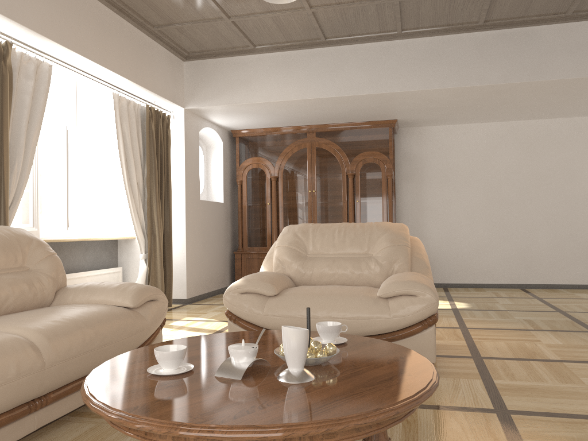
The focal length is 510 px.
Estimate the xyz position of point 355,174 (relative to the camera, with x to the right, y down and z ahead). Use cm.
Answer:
(84, -63, 695)

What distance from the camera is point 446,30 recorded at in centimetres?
524

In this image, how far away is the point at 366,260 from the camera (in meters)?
3.50

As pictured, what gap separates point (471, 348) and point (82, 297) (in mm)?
2567

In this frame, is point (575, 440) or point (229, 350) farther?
point (575, 440)

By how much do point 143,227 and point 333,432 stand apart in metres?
4.47

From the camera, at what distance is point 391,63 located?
5.44m

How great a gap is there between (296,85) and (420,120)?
2.06 meters

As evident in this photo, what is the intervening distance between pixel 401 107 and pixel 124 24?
3219 mm

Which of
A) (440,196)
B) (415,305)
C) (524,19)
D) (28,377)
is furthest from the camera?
(440,196)

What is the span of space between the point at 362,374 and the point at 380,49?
4574 mm

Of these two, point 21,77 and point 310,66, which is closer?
point 21,77

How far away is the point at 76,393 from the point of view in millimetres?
2228

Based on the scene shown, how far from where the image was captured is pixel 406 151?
735 centimetres

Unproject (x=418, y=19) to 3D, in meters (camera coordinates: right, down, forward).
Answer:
(1.23, -1.98, 5.01)

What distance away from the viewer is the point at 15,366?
184 cm

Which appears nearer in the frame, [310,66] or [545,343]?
[545,343]

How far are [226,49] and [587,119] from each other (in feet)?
15.8

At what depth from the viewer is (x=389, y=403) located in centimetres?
133

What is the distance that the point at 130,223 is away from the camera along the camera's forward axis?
6.03 m

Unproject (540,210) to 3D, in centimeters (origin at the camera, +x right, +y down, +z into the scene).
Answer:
(334, -14, 692)

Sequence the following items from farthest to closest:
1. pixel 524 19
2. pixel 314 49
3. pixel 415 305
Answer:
pixel 314 49
pixel 524 19
pixel 415 305

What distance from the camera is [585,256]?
22.2 feet
